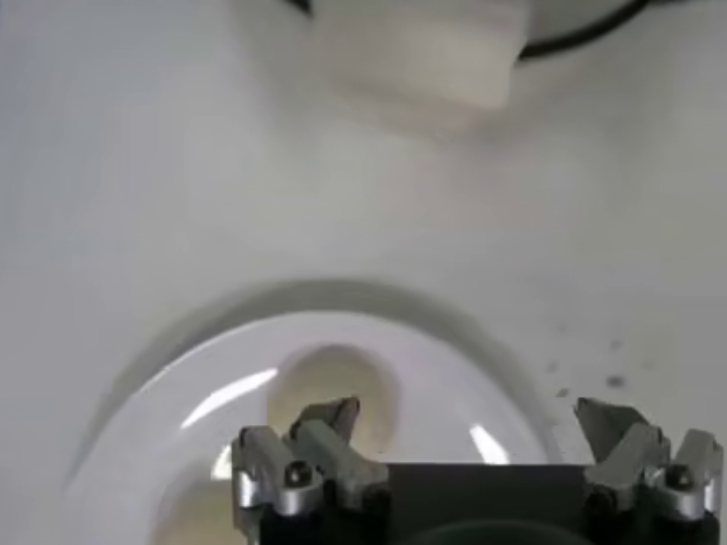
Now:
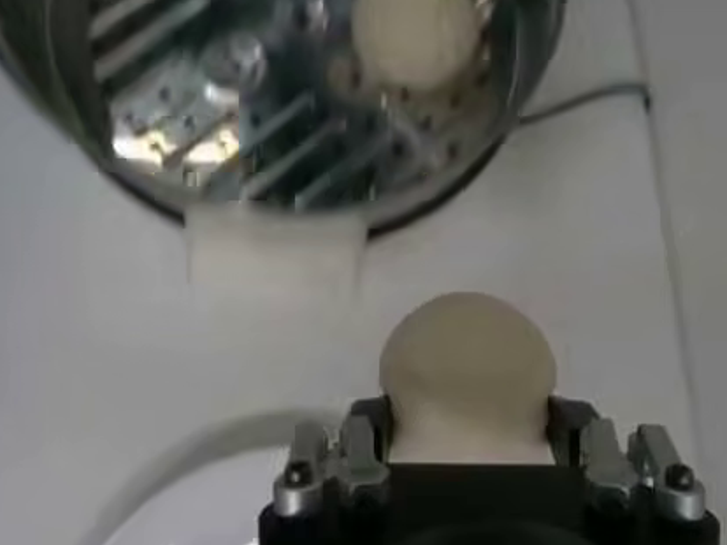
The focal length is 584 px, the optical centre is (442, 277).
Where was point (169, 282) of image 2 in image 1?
[241, 116]
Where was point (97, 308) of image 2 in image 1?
[159, 132]
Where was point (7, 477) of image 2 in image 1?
[44, 300]
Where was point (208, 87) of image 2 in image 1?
out of view
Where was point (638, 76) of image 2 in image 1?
out of view
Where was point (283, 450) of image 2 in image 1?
[349, 317]
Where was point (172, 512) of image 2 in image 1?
[220, 365]
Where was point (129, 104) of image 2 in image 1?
out of view
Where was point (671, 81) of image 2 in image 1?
out of view
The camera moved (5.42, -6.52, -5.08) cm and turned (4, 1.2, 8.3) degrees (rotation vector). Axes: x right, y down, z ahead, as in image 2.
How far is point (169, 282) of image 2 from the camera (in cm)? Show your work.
Match in image 1: (241, 116)
Lens distortion: small
With the camera's turn undone = (241, 116) rotated by (-4, -1.2, -8.3) degrees = (212, 189)
Parallax in y = 189 - 282 = -93 px
Pixels from centre = 189 - 277 = -88 px
Depth = (focal length * move down - pixels from centre * move ahead) / parallax = (584 * (-6.52) - (-88) * (-5.08)) / (-93) = (-3807.68 - 447.04) / (-93) = -4254.72 / (-93) = 45.7 cm
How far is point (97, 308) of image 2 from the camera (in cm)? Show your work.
Match in image 1: (159, 132)
Lens distortion: small
With the camera's turn undone = (159, 132) rotated by (-4, -1.2, -8.3) degrees = (132, 216)
Parallax in y = 216 - 308 = -92 px
Pixels from centre = 216 - 277 = -61 px
Depth = (focal length * move down - pixels from centre * move ahead) / parallax = (584 * (-6.52) - (-61) * (-5.08)) / (-92) = (-3807.68 - 309.88) / (-92) = -4117.56 / (-92) = 44.8 cm
